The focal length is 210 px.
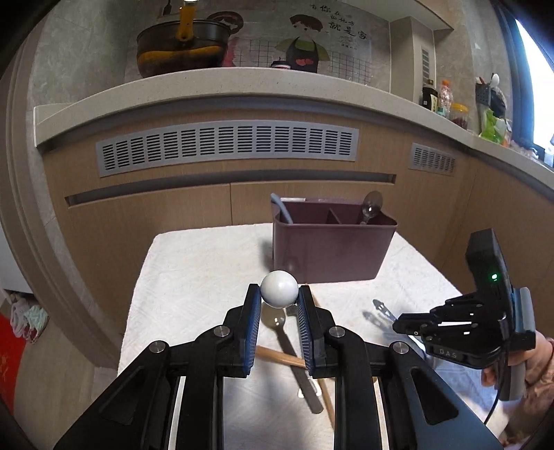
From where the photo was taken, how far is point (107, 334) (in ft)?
1.700

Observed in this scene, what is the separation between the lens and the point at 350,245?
0.938ft

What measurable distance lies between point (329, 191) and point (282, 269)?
267 mm

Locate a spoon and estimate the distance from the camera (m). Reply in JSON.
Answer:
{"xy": [371, 206], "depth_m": 0.330}

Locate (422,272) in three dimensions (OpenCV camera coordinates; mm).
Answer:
(281, 74, 341)

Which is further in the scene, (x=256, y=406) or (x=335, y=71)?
(x=335, y=71)

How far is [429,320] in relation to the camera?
0.179 meters

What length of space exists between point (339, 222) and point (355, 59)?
103.4cm

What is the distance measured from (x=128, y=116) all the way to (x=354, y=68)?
1.044m

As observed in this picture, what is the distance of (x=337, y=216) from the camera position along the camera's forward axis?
1.125ft

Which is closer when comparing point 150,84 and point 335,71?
point 150,84

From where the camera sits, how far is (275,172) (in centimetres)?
44.5

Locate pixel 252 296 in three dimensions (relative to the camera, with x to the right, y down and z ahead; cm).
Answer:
(-1.3, 3.2, 10.6)

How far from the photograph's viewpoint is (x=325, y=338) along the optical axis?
7.4 cm

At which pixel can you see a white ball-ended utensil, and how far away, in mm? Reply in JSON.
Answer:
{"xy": [279, 289], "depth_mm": 112}

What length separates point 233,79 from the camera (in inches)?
11.79

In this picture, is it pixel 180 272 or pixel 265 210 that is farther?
pixel 265 210

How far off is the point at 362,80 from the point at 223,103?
915mm

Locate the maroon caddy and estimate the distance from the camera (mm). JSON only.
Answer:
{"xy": [329, 249], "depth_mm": 287}

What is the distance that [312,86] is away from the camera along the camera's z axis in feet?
1.099
